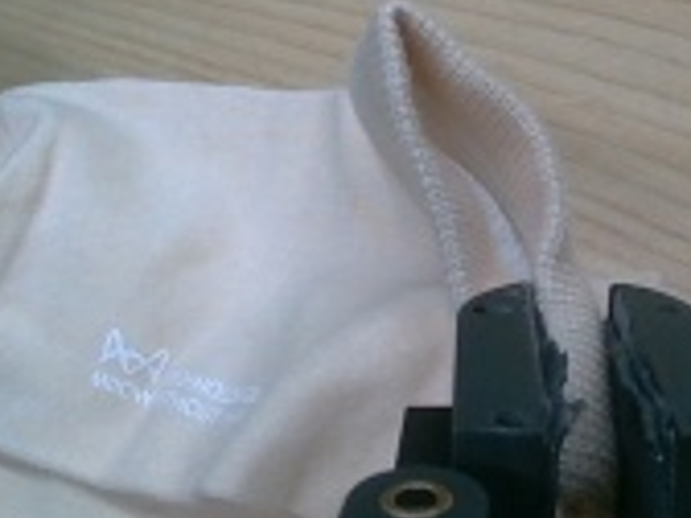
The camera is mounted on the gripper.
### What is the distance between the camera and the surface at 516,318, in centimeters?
9.1

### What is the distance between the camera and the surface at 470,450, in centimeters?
7.3

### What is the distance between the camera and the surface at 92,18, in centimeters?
24.8

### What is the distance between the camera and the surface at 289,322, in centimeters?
15.2

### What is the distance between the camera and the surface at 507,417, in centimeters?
7.5

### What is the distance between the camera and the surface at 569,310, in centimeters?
9.7

